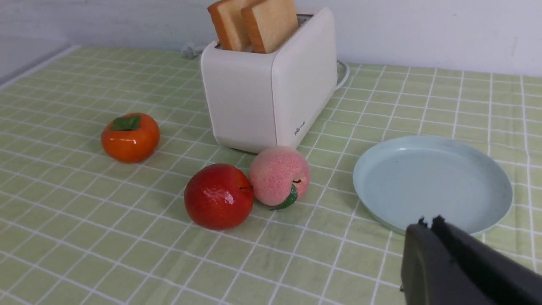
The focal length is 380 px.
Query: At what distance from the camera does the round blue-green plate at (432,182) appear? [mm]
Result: 505 millimeters
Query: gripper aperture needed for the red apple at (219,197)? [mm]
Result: 82 millimeters
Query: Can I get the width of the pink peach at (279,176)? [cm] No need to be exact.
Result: 8 centimeters
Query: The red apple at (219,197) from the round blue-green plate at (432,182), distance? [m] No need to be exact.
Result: 0.28 meters
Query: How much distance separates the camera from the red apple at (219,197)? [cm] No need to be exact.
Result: 44 centimeters
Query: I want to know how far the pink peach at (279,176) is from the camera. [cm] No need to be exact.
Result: 46 centimeters
